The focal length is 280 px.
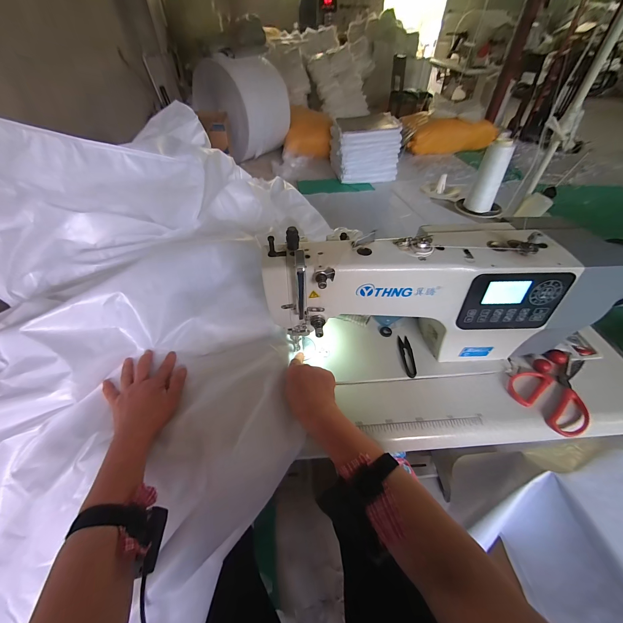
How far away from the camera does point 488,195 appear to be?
0.759 meters

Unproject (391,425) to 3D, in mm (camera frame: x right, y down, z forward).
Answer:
(134, 190, 469)

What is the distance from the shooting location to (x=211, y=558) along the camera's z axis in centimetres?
41.1

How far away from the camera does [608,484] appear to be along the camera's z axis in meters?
0.599

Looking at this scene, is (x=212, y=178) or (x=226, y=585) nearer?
(x=226, y=585)

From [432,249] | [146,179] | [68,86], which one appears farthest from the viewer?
[68,86]

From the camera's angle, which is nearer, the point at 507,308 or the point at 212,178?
the point at 507,308

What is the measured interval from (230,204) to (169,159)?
32.4 centimetres

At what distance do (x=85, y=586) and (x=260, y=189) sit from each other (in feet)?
3.407

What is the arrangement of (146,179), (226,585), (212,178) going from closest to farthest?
(226,585)
(146,179)
(212,178)

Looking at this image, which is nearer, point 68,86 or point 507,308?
point 507,308

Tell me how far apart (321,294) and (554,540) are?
81.5cm

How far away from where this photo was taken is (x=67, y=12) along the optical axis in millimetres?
1684

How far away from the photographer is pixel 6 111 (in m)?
1.232

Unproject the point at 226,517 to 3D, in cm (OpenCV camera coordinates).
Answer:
(-12.2, 29.5, 40.1)

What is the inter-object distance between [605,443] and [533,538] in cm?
29.7

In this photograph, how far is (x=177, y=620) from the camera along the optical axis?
37.5 cm

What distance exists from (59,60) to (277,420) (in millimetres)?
2361

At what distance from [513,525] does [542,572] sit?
99mm

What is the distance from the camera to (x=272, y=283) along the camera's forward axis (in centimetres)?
40.2

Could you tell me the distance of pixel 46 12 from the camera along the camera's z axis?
1528mm

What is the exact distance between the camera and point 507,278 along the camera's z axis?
40.8cm

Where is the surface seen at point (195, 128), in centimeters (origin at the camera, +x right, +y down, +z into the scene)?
(-49.5, -78.0, 119.3)
